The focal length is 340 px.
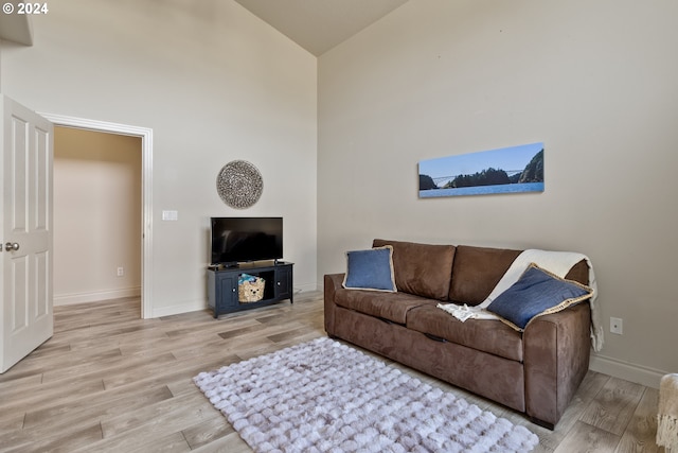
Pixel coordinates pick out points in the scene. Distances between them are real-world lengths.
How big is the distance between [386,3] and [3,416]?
475 centimetres

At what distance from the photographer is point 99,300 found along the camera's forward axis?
439 cm

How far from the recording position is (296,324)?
3.47 m

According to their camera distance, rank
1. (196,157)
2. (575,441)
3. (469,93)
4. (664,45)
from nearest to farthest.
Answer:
(575,441) < (664,45) < (469,93) < (196,157)

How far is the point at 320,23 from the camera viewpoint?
435cm

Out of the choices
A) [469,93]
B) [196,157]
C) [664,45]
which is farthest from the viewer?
[196,157]

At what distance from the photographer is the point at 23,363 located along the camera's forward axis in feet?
8.32

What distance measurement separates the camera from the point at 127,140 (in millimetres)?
4621

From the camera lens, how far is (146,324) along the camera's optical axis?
3473mm

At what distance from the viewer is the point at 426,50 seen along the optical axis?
11.7 ft

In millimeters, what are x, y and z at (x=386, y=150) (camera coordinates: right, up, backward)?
(563, 911, -4012)

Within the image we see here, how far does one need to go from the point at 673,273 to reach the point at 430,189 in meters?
1.93

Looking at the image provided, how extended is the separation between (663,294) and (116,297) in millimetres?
5676

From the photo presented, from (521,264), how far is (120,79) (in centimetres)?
416

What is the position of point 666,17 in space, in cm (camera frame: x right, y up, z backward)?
(210, 134, -216)

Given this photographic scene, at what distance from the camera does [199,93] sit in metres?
4.00

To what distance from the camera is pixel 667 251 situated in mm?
2172

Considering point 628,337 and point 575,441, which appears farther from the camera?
point 628,337

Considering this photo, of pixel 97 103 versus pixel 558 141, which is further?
pixel 97 103

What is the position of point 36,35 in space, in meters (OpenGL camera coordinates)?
(-2.77, 1.74, -3.07)

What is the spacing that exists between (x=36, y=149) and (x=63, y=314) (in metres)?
1.95

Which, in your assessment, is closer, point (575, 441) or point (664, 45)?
point (575, 441)

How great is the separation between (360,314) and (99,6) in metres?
3.95
